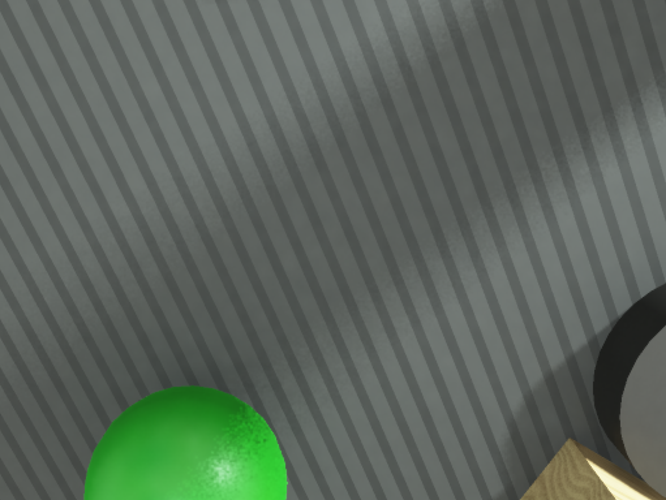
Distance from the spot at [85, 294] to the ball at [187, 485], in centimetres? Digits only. 7.3
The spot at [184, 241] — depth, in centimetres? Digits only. 19.6
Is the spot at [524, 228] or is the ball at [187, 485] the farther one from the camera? spot at [524, 228]
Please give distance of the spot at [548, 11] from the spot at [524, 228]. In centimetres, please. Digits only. 6.1
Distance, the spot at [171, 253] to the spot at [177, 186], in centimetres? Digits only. 2.1
